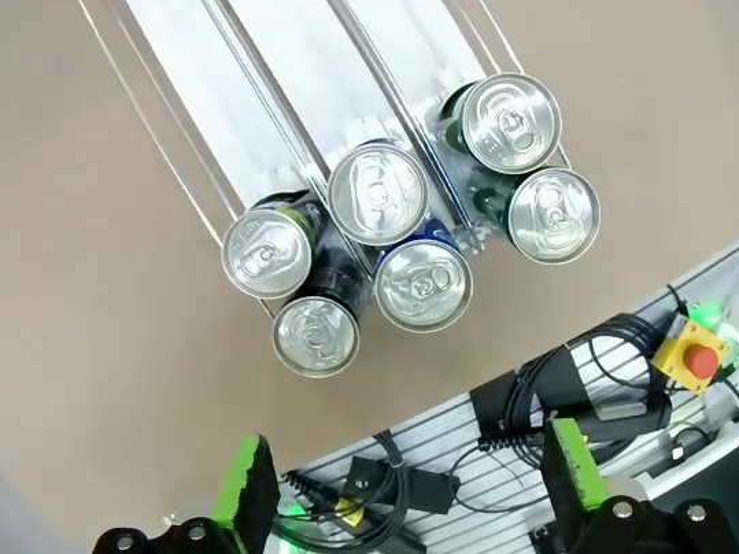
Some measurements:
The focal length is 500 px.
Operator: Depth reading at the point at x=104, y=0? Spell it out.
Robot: Three hundred forty-four millimetres
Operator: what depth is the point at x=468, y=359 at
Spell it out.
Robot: Four hundred twenty-seven millimetres
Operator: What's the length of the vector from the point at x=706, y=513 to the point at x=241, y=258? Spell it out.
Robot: Two hundred fifty-one millimetres
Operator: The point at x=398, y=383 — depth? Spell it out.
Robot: Four hundred thirty-four millimetres
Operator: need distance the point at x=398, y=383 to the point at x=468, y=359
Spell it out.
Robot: Sixty-five millimetres
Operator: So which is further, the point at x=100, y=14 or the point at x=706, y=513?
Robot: The point at x=100, y=14
